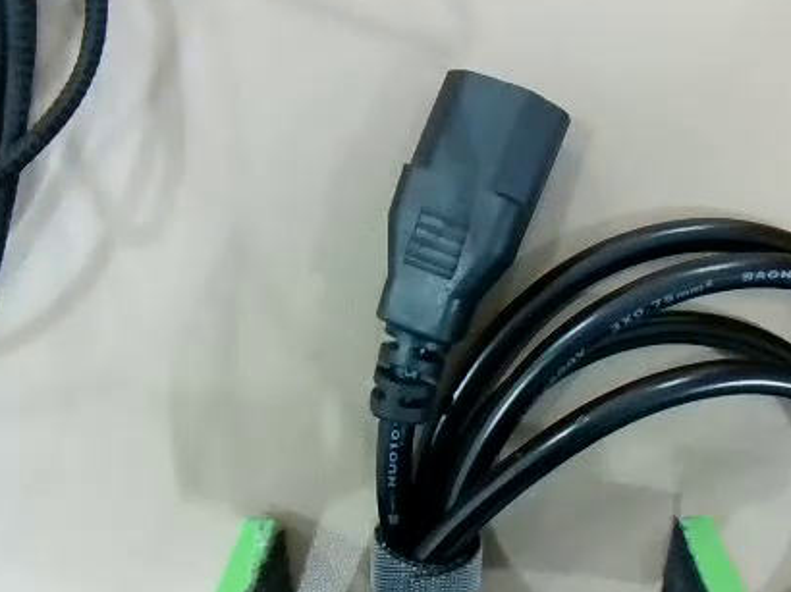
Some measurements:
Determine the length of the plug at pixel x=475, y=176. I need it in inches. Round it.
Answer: About 2 inches, I think.
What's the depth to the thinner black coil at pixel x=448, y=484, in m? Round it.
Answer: Roughly 0.13 metres.
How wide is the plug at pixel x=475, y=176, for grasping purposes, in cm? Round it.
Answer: It measures about 2 centimetres.
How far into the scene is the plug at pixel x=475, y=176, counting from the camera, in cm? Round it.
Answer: Roughly 11 centimetres.
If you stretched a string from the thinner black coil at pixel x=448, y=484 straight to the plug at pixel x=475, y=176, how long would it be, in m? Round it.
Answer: Just about 0.06 metres.
